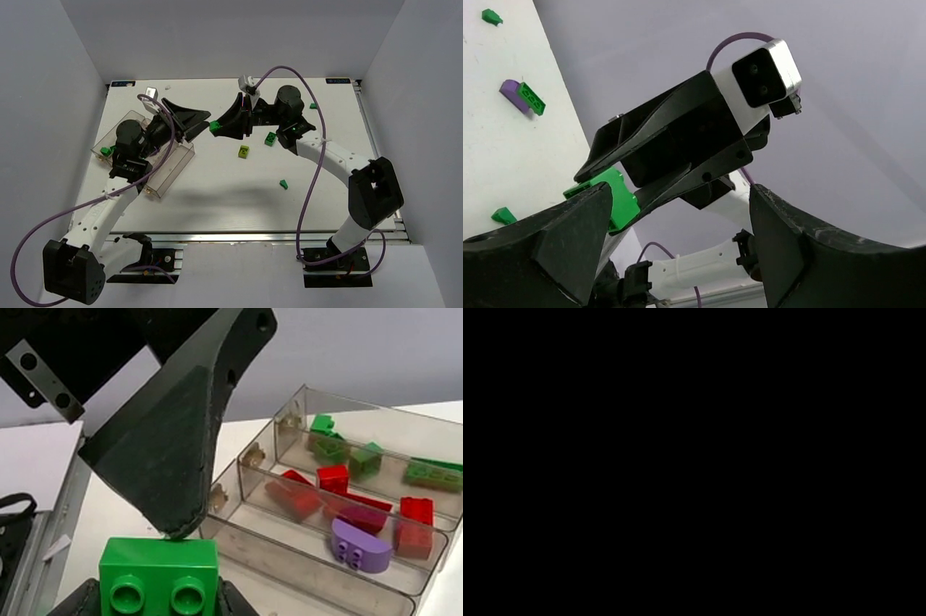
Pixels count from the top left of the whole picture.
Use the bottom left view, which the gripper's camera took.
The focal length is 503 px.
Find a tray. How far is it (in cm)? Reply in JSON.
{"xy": [439, 440], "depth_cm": 55.1}
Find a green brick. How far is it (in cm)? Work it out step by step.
Pixel: (159, 587)
Endpoints: (101, 599), (215, 602)
Size in the image = √((215 − 101)² + (602 − 599)²) = 114 px
True size ≈ 3.0 cm
Distance from the camera = focal length × true size / size in the image = 503 × 3.0 / 114 = 13.2 cm
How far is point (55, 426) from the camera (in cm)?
76.2
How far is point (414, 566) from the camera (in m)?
0.49
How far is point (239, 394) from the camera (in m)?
0.71
